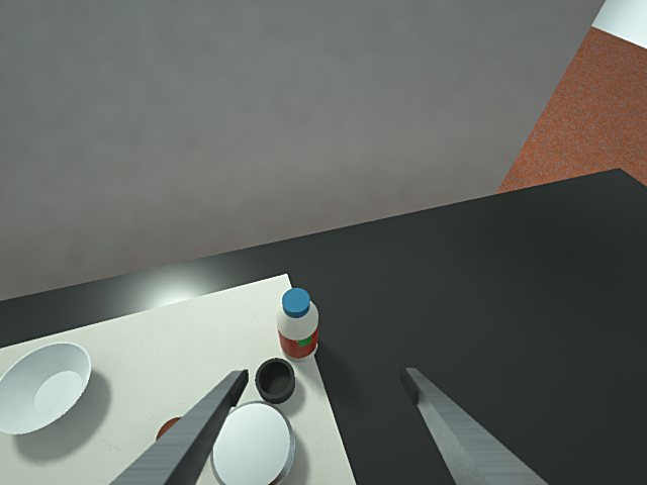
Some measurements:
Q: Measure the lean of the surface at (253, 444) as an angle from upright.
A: 90 deg.
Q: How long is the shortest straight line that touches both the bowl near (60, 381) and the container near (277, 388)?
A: 185 mm.
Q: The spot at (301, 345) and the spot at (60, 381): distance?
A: 297 mm.
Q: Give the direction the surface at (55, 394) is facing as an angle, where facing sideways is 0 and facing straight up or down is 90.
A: 90 deg.
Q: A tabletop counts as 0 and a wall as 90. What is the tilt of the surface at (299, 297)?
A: 0 deg.
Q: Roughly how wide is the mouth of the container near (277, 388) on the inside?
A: 38 mm.
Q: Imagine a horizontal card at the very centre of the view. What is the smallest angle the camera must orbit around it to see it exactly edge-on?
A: 50 deg.
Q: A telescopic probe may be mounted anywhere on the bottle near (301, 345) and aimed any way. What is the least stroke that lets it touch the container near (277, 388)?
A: 9 mm.
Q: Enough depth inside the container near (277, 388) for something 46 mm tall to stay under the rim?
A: No.
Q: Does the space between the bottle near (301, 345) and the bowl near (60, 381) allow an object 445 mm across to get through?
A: No.
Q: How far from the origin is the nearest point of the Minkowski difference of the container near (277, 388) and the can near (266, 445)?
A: 5 mm.
